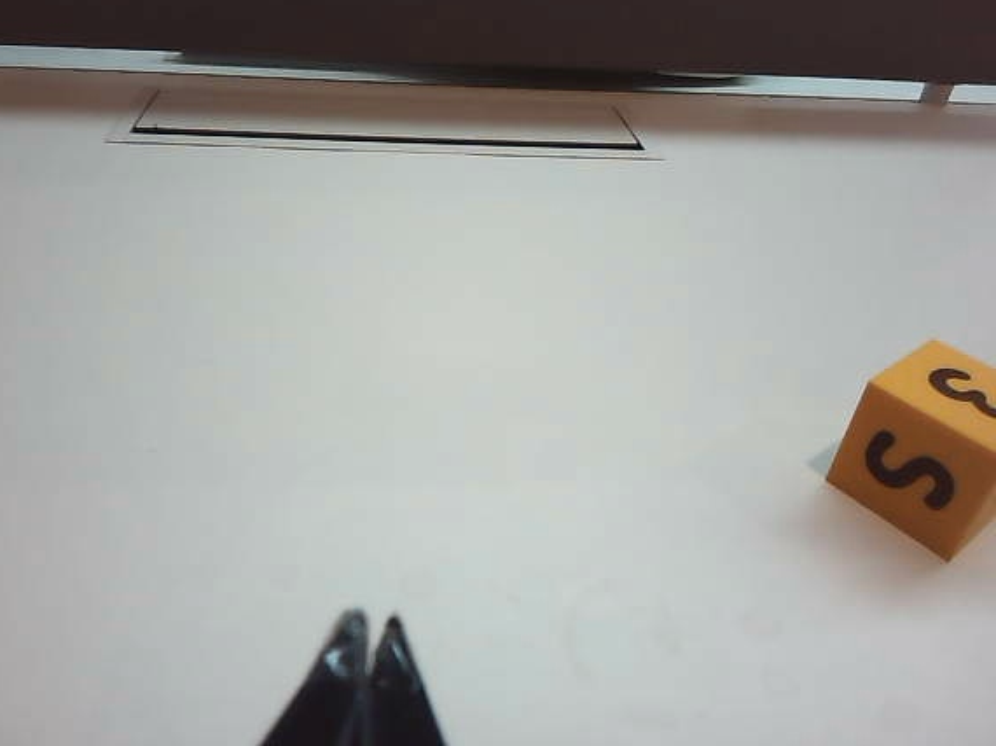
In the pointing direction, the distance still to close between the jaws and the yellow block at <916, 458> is 17 cm.
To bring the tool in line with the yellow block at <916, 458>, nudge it right.
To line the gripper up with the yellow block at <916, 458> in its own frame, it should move 17 cm to the right and 10 cm down.
